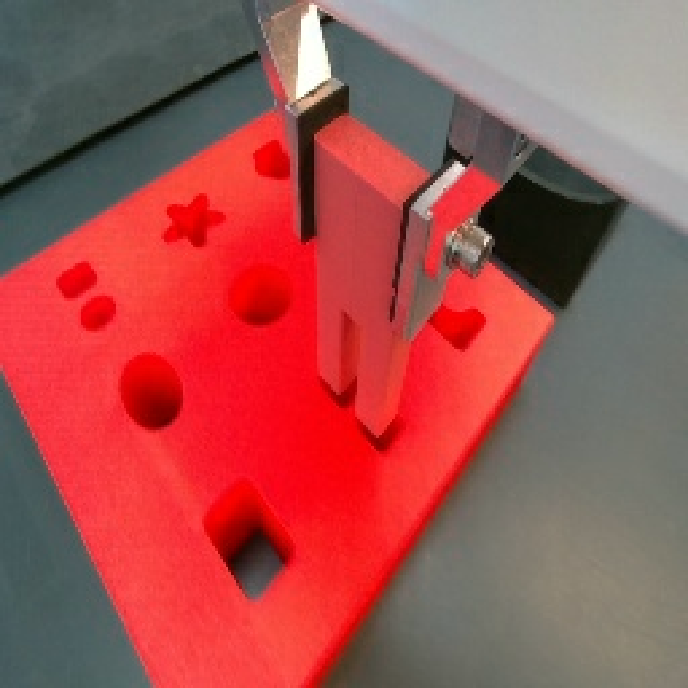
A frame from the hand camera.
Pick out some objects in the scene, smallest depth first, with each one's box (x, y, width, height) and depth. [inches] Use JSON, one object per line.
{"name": "red shape sorting board", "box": [0, 116, 551, 569], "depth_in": 8.0}
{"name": "black cylindrical object", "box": [481, 148, 143, 158], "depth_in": 11.1}

